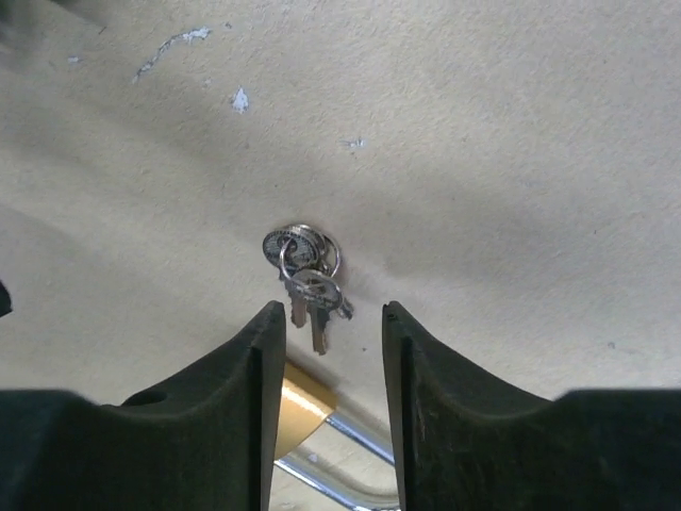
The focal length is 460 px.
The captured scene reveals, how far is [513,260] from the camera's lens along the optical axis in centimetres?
15.5

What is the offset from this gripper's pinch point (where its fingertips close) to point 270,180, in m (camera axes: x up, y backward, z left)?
(0.042, -0.003, 0.021)

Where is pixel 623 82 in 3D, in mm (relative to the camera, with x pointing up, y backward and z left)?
(47, -125, -76)

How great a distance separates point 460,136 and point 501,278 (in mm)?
52

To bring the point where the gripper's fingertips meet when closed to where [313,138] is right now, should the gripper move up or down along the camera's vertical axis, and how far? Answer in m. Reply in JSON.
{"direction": "up", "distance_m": 0.054}

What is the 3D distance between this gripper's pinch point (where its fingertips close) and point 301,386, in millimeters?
48

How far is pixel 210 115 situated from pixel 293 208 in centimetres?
3.9

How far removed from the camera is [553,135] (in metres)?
0.134

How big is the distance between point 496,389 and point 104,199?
14.7 cm

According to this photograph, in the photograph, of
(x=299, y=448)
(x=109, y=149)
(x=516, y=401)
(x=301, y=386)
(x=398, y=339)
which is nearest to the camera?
(x=516, y=401)

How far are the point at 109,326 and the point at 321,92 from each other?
0.442 ft

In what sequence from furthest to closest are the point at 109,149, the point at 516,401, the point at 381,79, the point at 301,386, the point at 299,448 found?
the point at 299,448, the point at 301,386, the point at 109,149, the point at 381,79, the point at 516,401

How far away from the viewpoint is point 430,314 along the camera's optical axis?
17.0 cm

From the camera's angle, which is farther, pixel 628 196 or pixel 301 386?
pixel 301 386

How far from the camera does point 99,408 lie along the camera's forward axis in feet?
0.132

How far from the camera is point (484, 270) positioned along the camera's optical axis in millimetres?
158

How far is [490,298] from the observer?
0.536 feet

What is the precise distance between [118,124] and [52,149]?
2.8cm

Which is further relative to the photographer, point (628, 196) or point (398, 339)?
point (628, 196)

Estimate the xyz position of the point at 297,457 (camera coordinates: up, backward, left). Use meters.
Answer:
(-0.096, -0.218, 0.021)

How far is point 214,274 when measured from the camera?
6.85 inches

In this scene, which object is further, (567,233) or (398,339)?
(567,233)

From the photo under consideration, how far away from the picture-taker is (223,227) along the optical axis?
164 mm

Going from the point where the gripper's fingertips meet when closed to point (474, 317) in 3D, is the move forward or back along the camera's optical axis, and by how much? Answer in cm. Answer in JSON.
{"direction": "forward", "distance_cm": 1.8}

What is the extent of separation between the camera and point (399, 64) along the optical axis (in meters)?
0.130

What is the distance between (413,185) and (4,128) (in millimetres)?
140

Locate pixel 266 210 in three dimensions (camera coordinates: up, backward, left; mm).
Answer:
(15, -158, 25)
